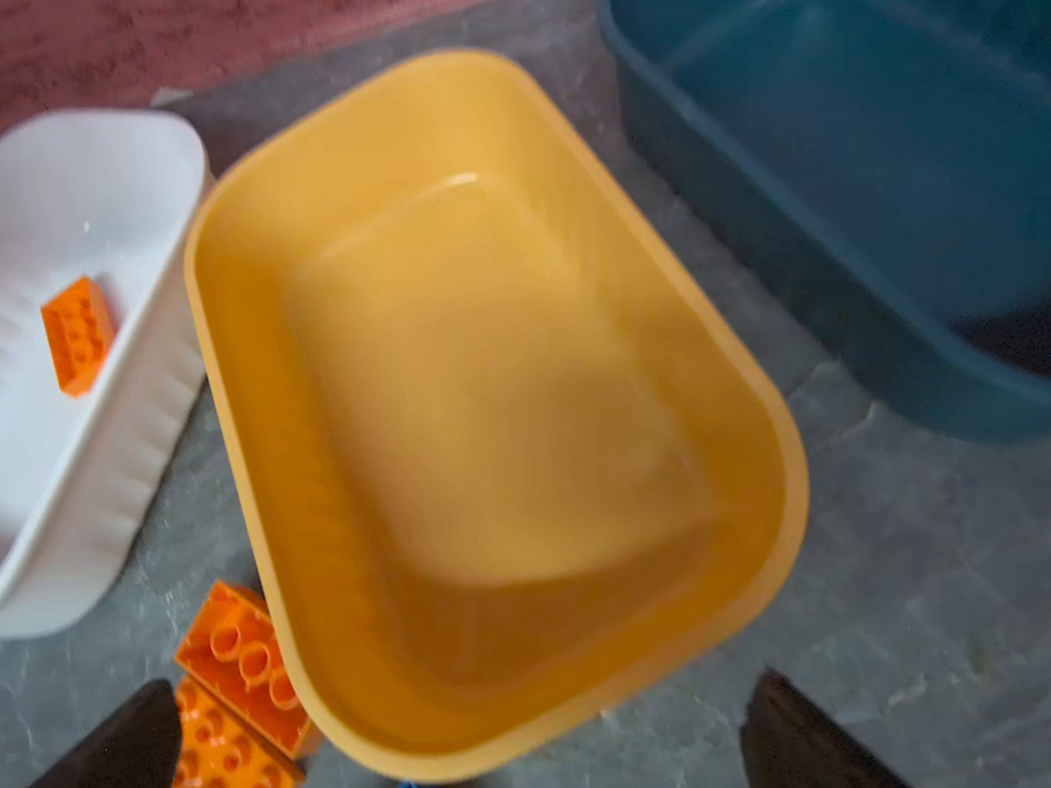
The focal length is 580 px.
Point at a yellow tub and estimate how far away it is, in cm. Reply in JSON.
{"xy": [518, 448], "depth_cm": 24.5}
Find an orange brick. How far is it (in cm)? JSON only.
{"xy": [235, 778], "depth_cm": 22.0}
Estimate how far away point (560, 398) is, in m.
0.25
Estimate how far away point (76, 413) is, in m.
0.32
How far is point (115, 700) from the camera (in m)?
0.25
